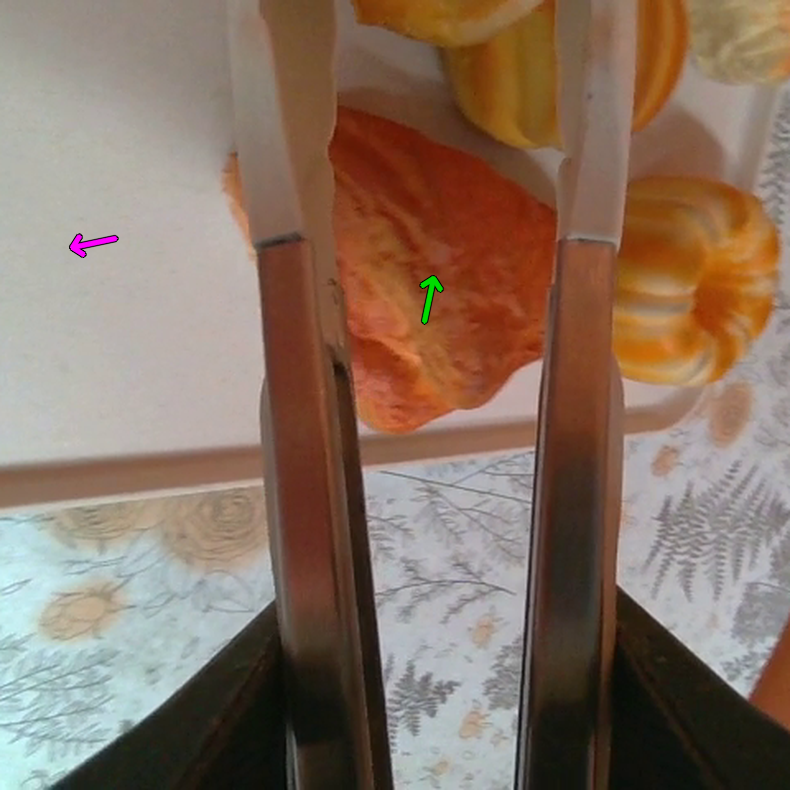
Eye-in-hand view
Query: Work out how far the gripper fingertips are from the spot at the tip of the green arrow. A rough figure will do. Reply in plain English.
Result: The gap is 12 cm.
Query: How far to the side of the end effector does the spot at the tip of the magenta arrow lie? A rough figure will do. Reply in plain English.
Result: Roughly 10 cm to the left.
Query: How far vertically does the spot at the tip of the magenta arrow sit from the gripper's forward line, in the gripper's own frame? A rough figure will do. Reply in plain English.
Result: It's 3 cm up.
